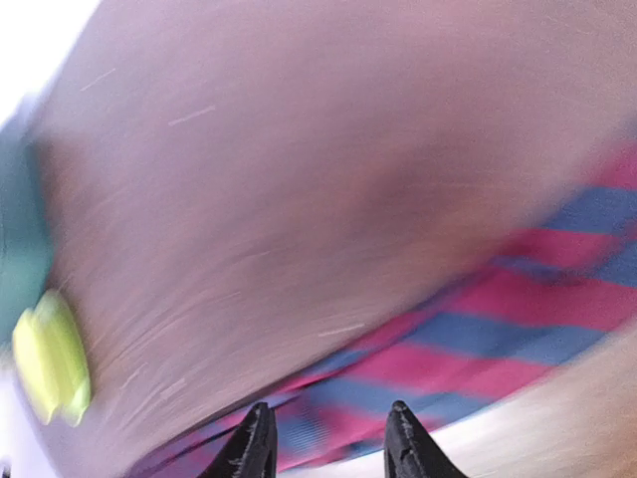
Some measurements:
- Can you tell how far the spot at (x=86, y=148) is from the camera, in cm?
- That's 27.8 cm.
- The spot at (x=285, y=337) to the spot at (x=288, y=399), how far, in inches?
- About 1.5 in apart.
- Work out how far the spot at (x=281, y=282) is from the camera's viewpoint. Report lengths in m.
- That's 0.177 m.
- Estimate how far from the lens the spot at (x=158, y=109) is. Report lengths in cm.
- Close to 22.1 cm.
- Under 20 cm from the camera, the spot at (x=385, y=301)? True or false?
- True.
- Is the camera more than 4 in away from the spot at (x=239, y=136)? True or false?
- True.
